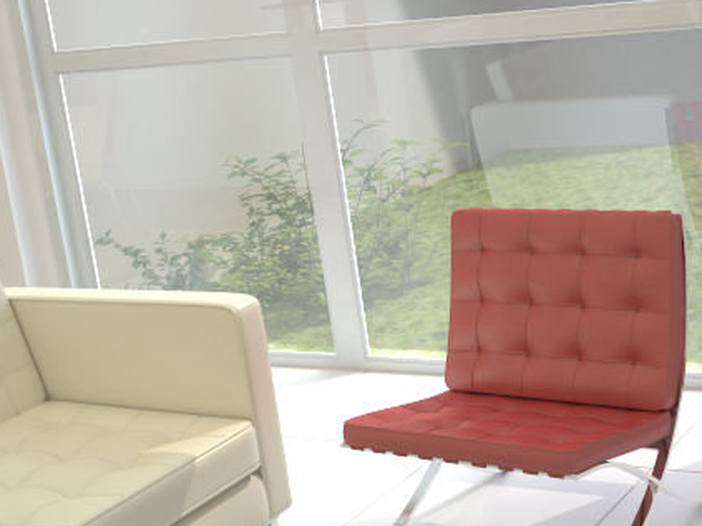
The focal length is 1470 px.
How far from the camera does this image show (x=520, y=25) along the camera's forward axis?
15.6 feet

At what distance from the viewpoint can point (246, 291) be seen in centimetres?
573

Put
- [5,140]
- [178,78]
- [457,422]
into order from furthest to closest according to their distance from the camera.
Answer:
[5,140] > [178,78] > [457,422]

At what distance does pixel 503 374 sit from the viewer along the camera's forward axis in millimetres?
3971

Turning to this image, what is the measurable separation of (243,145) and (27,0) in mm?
1137

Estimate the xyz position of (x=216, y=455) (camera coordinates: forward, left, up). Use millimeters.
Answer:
(3645, 324, -467)

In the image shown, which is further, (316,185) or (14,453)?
(316,185)

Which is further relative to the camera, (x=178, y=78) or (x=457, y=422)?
(x=178, y=78)

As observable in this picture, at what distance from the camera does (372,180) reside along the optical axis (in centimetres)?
526

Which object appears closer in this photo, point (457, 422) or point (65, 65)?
point (457, 422)

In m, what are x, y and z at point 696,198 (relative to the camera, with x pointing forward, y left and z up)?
(4.59, -1.09, 0.20)

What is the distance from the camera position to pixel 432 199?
5.14 metres

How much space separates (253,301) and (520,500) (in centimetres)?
98

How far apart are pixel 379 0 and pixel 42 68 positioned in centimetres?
164

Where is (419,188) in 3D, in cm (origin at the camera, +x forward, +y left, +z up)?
(516, -24, 26)

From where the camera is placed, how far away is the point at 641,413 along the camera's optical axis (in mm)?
3707

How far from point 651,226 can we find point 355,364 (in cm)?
201

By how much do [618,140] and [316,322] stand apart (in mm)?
1475

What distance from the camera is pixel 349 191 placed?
17.5 ft

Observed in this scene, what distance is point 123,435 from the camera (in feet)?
12.5

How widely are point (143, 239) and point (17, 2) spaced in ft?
3.48

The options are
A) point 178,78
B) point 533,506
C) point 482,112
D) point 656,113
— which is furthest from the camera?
point 178,78

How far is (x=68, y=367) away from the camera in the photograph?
4118 mm
